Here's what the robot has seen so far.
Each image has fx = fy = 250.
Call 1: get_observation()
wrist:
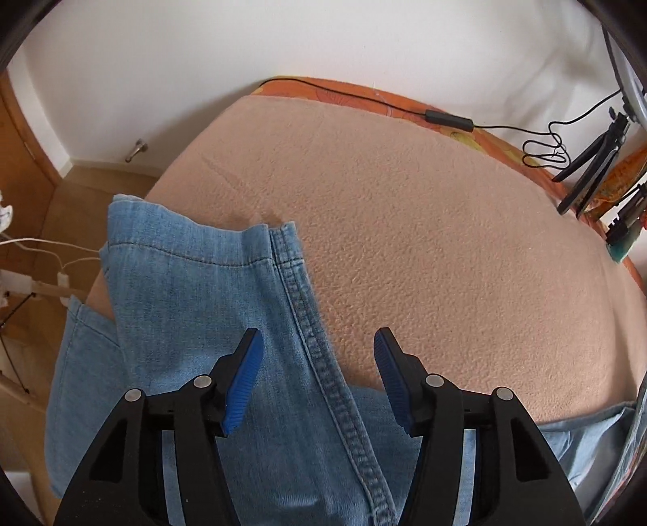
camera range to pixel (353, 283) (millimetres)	163
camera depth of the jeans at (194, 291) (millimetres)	150
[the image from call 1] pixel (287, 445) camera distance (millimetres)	114
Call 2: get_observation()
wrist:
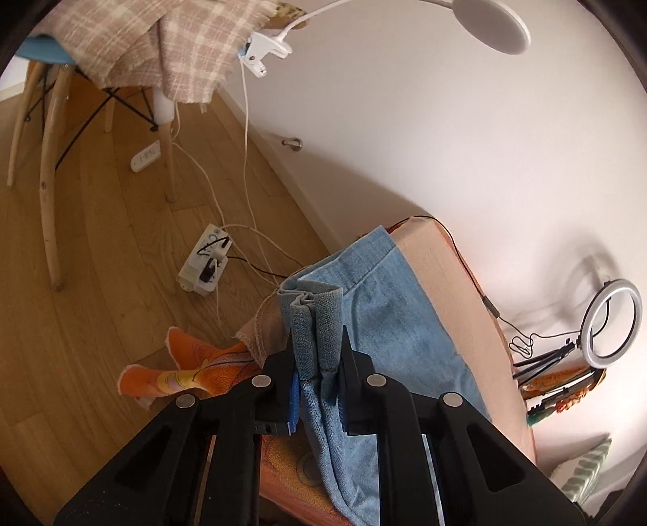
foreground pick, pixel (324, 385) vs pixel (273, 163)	pixel (324, 385)
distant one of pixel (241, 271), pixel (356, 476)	pixel (241, 271)
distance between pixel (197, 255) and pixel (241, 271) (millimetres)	129
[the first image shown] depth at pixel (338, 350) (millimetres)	143
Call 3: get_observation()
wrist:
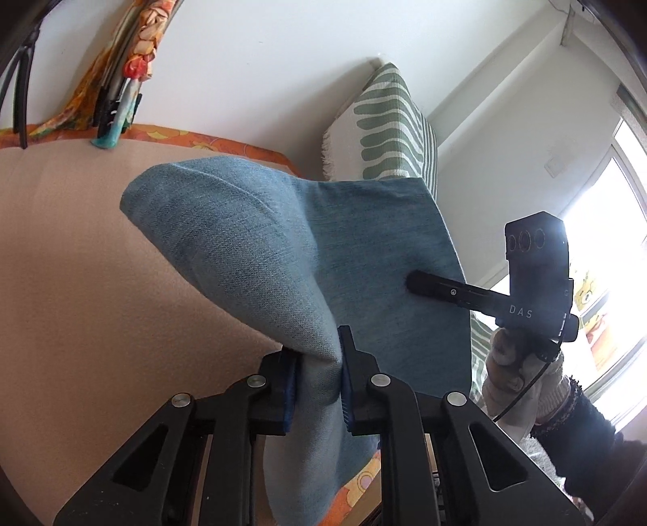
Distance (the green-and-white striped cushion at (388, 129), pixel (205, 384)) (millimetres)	605
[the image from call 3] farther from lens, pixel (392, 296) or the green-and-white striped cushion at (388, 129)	green-and-white striped cushion at (388, 129)
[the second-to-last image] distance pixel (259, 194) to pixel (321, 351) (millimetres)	723
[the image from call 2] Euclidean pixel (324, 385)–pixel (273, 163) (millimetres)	882
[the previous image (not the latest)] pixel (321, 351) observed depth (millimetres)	91
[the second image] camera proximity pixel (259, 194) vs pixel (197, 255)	pixel (197, 255)
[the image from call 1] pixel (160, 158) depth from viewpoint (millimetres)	570
